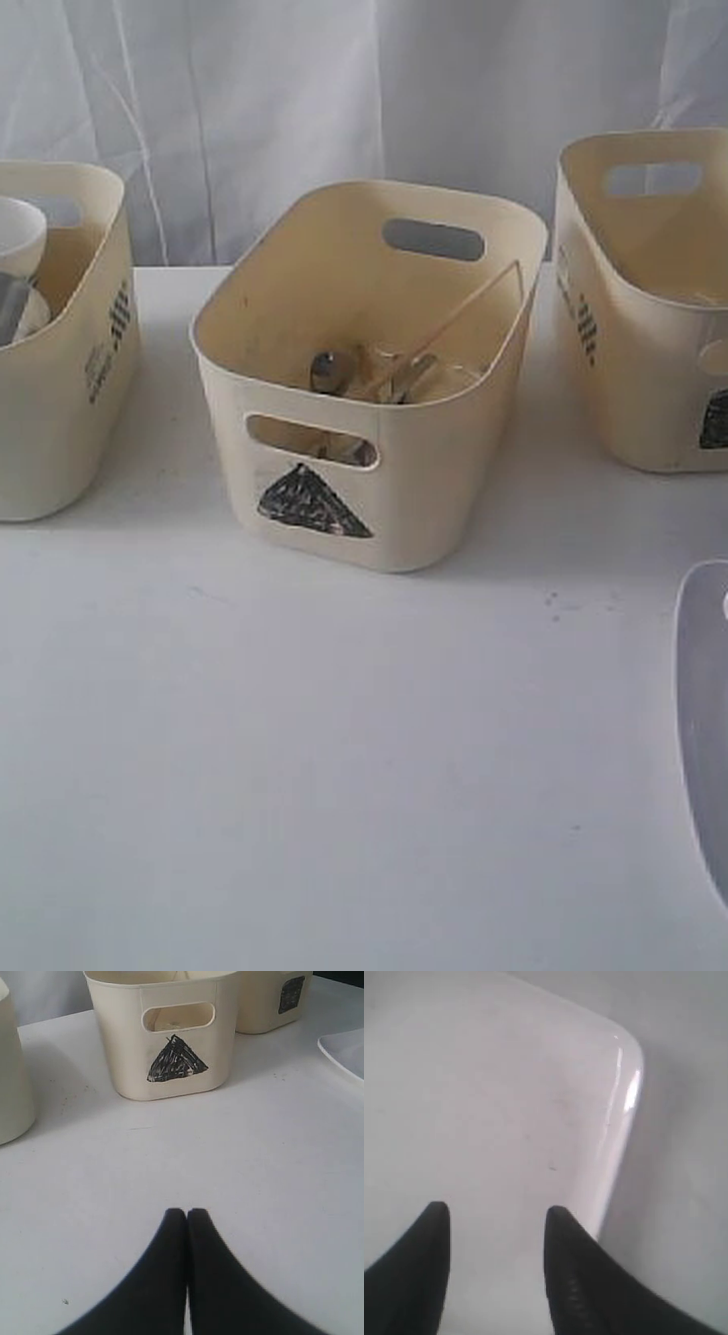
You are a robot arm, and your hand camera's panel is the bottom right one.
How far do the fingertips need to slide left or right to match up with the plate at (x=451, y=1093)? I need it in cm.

About 3.7 centimetres left.

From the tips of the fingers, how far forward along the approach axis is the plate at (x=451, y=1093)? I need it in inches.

7.2 inches.

